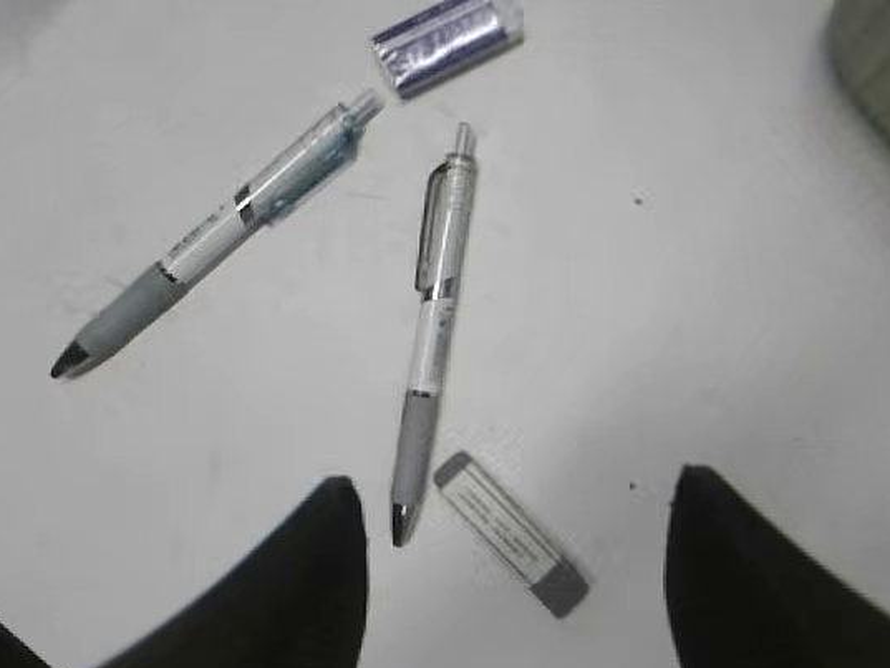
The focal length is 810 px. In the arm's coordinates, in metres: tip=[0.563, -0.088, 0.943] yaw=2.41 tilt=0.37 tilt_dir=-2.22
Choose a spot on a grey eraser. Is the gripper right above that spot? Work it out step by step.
Grey eraser: pixel (511, 536)
Spot straight below the gripper: (525, 413)
Gap right in the picture ≈ -0.005 m
Gap up in the picture ≈ -0.039 m
Picture right, in the arm's axes = (cos(yaw), sin(yaw)) = (cos(2.41), sin(2.41)) = (-0.744, 0.668)
Picture up, in the arm's axes = (-sin(yaw), cos(yaw)) = (-0.668, -0.744)
Move = gap right × picture right + gap up × picture up = -0.005 × (-0.744, 0.668) + (-0.039) × (-0.668, -0.744) = (0.030, 0.026) m
Goal = tip + move = (0.563, -0.088) + (0.030, 0.026) = (0.593, -0.062) m
Distance to move = √(0.030² + 0.026²) = 0.040 m
Lined up (within 0.02 m)? 0.040 ≥ 0.02, so no
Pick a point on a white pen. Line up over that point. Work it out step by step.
White pen: pixel (426, 330)
Spot straight below the gripper: (525, 413)
Gap right in the picture ≈ -0.033 m
Gap up in the picture ≈ 0.028 m
Picture right, in the arm's axes = (cos(yaw), sin(yaw)) = (cos(2.41), sin(2.41)) = (-0.744, 0.668)
Picture up, in the arm's axes = (-sin(yaw), cos(yaw)) = (-0.668, -0.744)
Move = gap right × picture right + gap up × picture up = -0.033 × (-0.744, 0.668) + 0.028 × (-0.668, -0.744) = (0.006, -0.043) m
Goal = tip + move = (0.563, -0.088) + (0.006, -0.043) = (0.569, -0.131) m
Distance to move = √(0.006² + (-0.043)²) = 0.043 m
Lined up before moving (within 0.02 m)? 0.043 ≥ 0.02, so no
